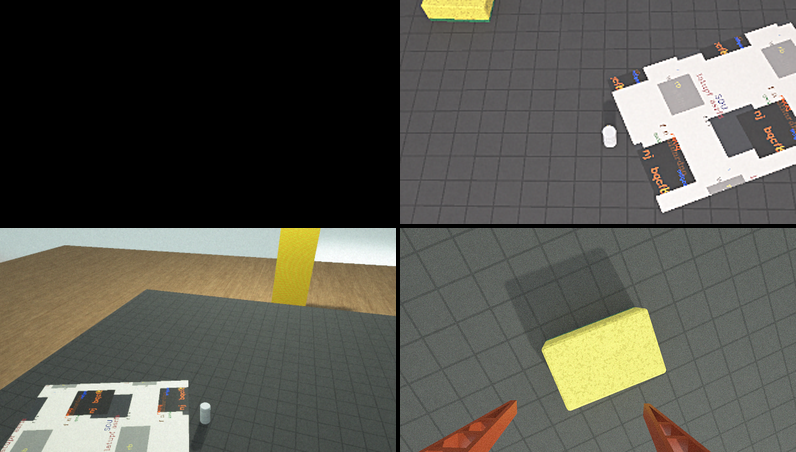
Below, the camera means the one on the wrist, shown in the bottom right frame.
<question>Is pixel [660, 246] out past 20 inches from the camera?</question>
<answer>nope</answer>
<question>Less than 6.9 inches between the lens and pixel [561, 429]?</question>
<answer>nope</answer>
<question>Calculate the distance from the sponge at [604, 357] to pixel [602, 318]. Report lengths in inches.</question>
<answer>2.0 inches</answer>
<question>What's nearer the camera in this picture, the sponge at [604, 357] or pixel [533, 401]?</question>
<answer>the sponge at [604, 357]</answer>
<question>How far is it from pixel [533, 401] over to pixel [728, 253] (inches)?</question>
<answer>10.3 inches</answer>
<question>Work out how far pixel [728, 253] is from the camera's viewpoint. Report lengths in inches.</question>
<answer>9.6 inches</answer>
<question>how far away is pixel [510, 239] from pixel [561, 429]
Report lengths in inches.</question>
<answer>8.0 inches</answer>
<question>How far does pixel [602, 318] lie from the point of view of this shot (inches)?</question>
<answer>9.4 inches</answer>
